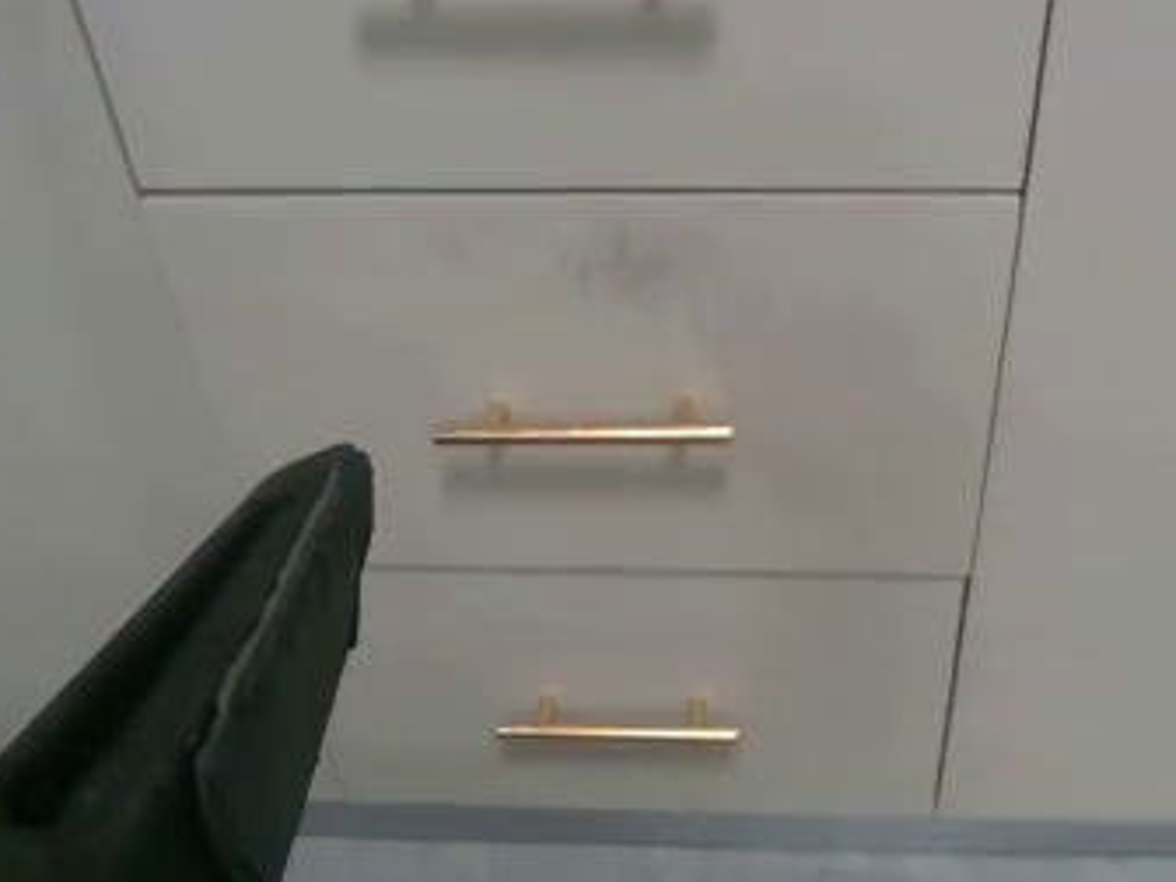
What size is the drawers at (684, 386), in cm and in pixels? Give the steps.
Actual size ~ 40.3 cm
Opposite edges: (208, 386), (988, 386)
Apparent size = 988 - 208 = 780 px
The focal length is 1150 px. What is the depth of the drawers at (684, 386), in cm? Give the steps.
Distance from the camera = focal length * actual size / apparent size = 1150 * 40.3 / 780 = 59.4 cm
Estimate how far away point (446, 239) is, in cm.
53.8
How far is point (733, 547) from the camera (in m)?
0.657
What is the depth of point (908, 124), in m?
0.500
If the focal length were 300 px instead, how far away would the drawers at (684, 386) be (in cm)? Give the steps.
Distance from the camera = focal length * actual size / apparent size = 300 * 40.3 / 780 = 15.5 cm
